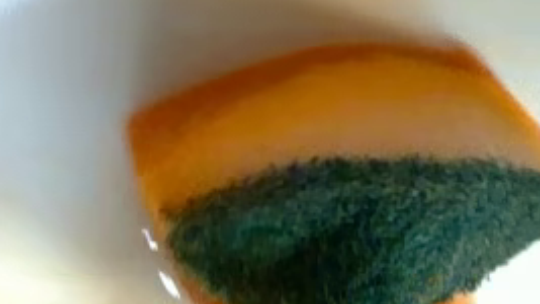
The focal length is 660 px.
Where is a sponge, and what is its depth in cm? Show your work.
Location: (354, 173)
Edge pixels: (136, 167), (490, 269)
Apparent span = √((490 - 136)² + (269 - 167)²) = 368 px
Actual span ≈ 5.1 cm
Depth = focal length × actual span / apparent span = 660 × 5.1 / 368 = 9.1 cm
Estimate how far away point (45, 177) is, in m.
0.085
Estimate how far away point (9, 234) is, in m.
0.087
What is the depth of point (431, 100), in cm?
9.2
